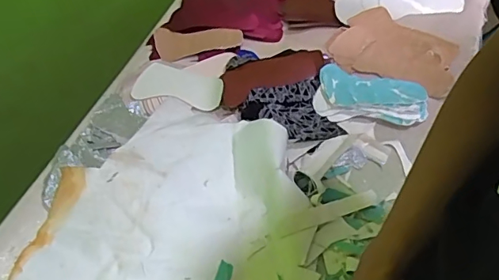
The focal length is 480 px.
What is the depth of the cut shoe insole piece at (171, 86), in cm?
82.1
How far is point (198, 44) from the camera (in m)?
0.890
